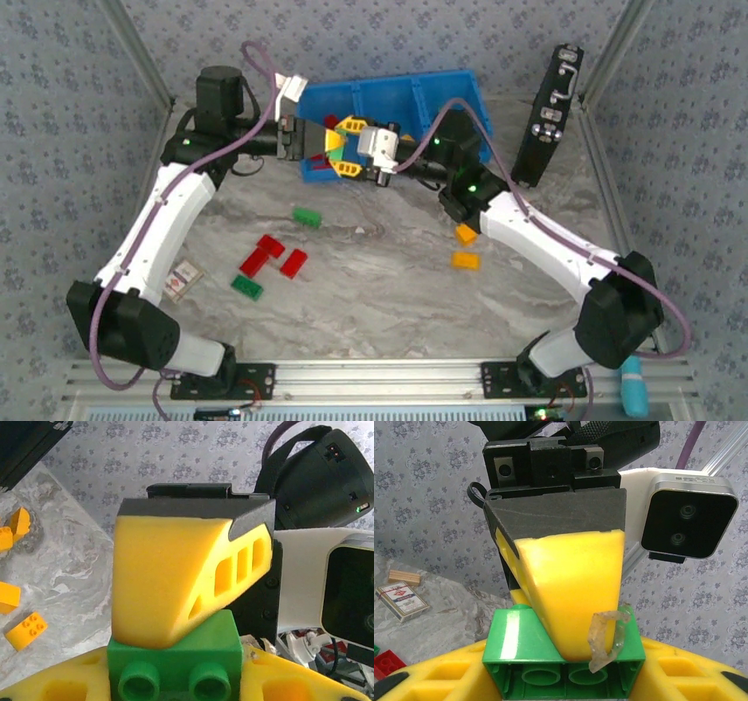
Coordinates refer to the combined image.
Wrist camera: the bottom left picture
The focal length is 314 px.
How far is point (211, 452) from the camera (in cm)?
71.9
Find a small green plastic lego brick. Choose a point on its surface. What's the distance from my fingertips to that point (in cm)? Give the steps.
Where the fingertips would meet: at (172, 665), depth ~ 9.3 cm
Small green plastic lego brick: at (174, 662), depth ~ 7.0 cm
Forward = object depth - fingertip depth = 7.0 - 9.3 = -2.3 cm
Right of the fingertips ~ 0.0 cm
Down from the fingertips ~ -0.9 cm
Distance = sqrt(forward**2 + right**2 + down**2) = sqrt((-2.3)**2 + 0.0**2 + (-0.9)**2) = 2.5 cm
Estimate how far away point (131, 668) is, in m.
0.07
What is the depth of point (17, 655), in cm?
44.8
